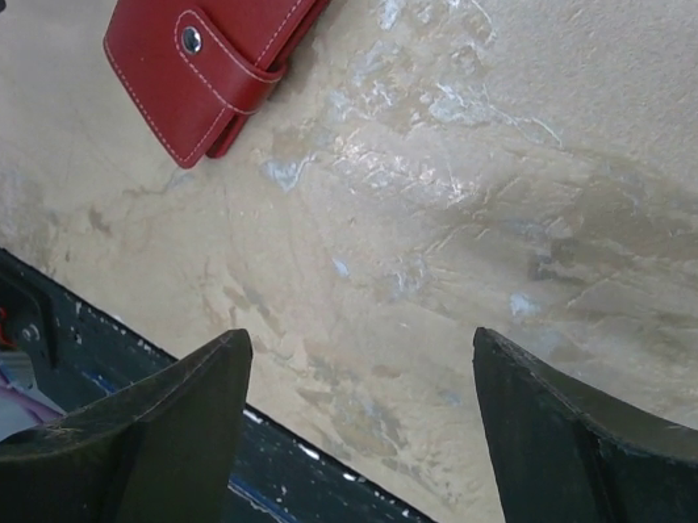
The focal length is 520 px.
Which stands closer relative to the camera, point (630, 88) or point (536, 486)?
point (536, 486)

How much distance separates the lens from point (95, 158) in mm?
299

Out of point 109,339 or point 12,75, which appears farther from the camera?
point 109,339

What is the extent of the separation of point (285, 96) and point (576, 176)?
0.372ft

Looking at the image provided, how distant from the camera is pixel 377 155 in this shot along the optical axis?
0.189 m

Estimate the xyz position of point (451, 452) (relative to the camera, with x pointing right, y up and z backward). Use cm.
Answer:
(4.3, -8.1, -21.5)

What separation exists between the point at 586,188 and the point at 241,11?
0.127m

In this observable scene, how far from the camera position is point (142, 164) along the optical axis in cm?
27.4

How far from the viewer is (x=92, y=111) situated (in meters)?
0.285

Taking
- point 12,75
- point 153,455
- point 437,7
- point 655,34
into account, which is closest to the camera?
point 153,455

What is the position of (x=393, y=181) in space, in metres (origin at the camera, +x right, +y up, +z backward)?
(0.016, 0.029, -0.189)

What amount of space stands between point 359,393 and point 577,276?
0.115 metres

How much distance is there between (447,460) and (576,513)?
152 millimetres

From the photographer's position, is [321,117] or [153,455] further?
[321,117]

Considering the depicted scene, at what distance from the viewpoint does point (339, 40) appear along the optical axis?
0.183m

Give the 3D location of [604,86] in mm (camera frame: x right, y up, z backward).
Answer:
(70, 48, -140)

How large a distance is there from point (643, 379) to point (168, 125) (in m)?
0.204

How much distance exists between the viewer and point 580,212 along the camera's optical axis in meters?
0.154

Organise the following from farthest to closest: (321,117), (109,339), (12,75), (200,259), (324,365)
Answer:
1. (109,339)
2. (12,75)
3. (200,259)
4. (324,365)
5. (321,117)

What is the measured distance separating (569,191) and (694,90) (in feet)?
0.131

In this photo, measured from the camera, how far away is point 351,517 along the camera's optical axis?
0.266 meters

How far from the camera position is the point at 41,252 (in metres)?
0.384

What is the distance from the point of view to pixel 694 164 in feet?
0.437
